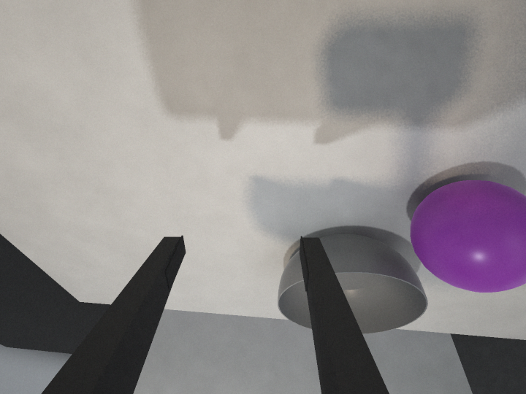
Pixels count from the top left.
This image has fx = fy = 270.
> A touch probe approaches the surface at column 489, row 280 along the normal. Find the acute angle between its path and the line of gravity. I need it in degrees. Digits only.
11
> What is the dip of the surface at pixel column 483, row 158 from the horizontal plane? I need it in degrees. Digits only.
0
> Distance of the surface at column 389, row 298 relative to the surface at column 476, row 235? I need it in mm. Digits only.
154
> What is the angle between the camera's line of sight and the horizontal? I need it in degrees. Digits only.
45
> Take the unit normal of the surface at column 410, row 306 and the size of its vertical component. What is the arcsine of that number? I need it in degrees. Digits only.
4
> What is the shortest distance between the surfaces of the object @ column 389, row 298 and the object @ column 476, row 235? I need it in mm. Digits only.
16
